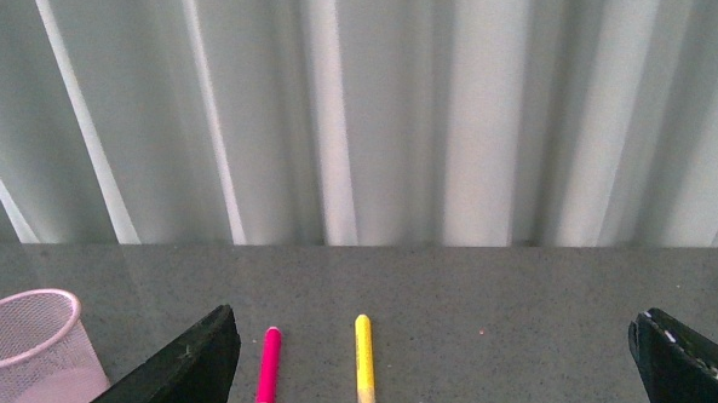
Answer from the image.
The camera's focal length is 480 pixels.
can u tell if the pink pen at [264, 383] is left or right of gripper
left
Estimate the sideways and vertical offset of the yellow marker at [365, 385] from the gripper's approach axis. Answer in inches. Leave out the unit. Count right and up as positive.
[-1.2, -11.1]
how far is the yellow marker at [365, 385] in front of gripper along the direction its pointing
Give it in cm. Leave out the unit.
22.3
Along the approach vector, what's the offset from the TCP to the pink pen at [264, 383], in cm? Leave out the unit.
22.4
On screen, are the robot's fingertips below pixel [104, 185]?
yes
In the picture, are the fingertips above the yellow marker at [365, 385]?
yes
